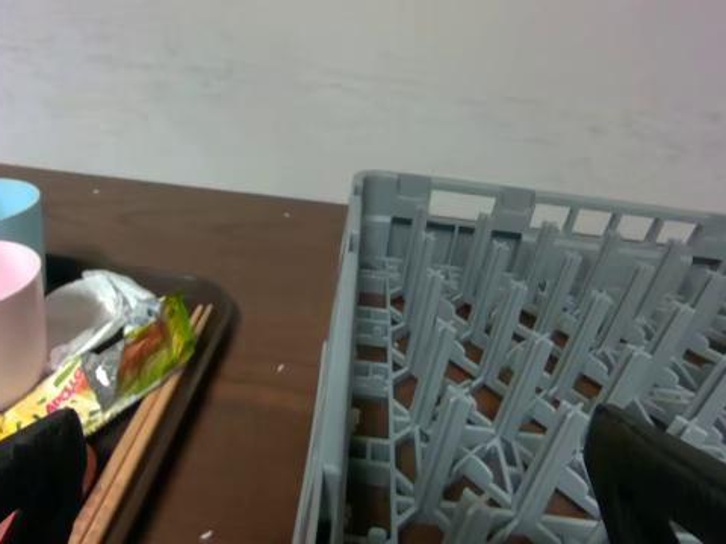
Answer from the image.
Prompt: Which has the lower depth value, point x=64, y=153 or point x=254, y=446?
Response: Point x=254, y=446.

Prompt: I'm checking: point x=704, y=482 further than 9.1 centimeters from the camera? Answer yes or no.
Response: No.

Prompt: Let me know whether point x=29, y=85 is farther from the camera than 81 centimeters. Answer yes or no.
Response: No.

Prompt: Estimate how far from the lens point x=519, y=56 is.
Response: Approximately 53.0 centimeters.

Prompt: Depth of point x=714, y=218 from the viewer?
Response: Approximately 42.7 centimeters.

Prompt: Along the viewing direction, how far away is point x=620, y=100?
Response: Approximately 55.2 centimeters.

